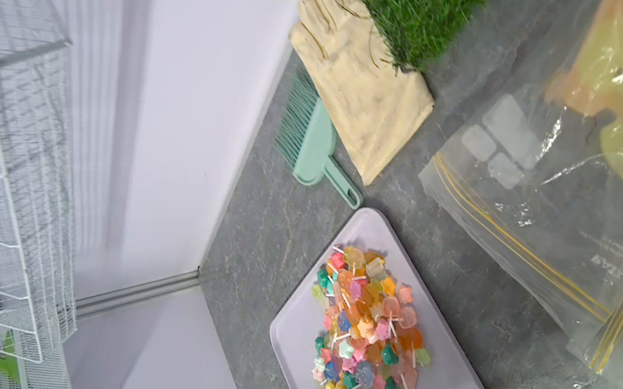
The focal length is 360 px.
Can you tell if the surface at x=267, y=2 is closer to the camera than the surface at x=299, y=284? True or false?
True.
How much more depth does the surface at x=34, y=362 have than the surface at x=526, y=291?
About 421 mm.
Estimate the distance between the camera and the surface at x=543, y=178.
About 261 mm.
